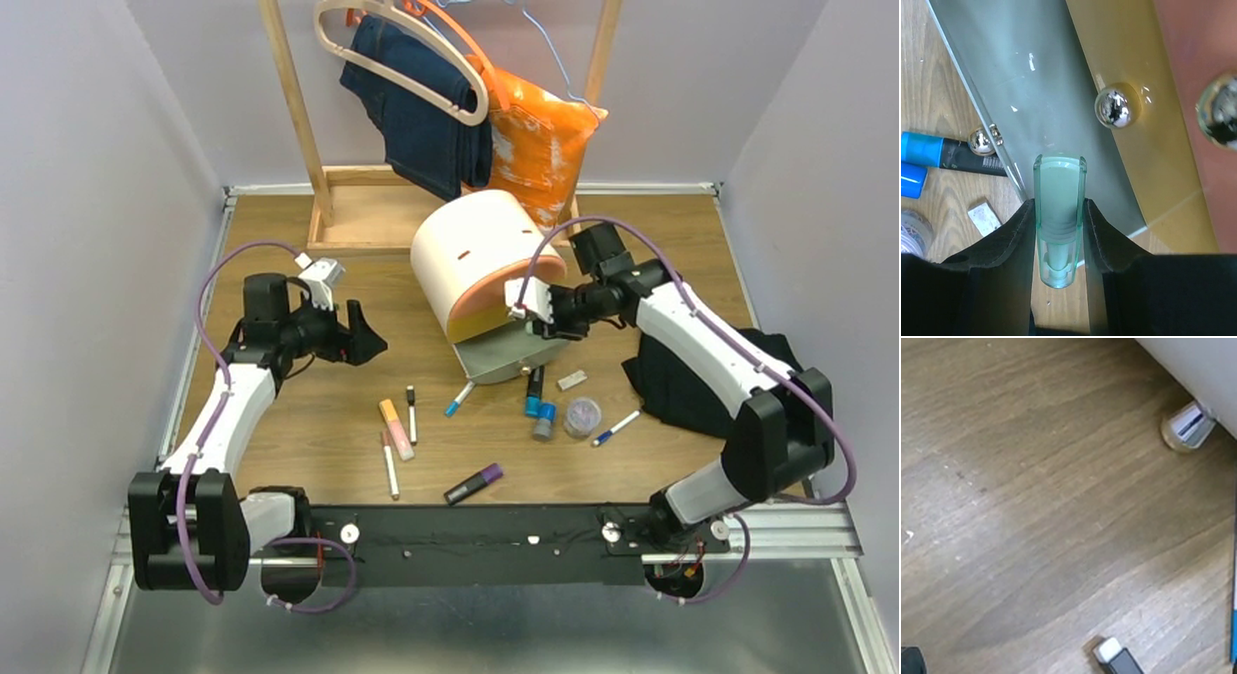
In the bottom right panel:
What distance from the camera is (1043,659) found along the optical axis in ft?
0.895

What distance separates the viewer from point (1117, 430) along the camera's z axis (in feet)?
1.038

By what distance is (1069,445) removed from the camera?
0.995 feet

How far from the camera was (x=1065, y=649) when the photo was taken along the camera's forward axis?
27.8 cm

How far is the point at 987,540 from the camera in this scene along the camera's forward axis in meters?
0.275

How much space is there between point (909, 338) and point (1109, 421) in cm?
10.4

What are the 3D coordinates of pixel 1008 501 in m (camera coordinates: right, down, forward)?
(-0.028, -0.001, 0.284)

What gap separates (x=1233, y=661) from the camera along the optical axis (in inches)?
12.29

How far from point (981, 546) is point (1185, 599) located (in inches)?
4.46

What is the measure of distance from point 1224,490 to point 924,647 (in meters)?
0.187

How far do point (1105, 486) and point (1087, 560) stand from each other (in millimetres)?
40

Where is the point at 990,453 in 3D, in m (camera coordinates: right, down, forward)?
(-0.036, -0.024, 0.286)

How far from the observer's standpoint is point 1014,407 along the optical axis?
11.65 inches

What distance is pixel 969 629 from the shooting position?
26.3 centimetres

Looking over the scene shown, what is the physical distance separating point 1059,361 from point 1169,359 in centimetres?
7.8

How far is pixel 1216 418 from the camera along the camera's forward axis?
0.909 feet

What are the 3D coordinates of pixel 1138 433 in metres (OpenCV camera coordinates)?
(0.037, -0.038, 0.321)
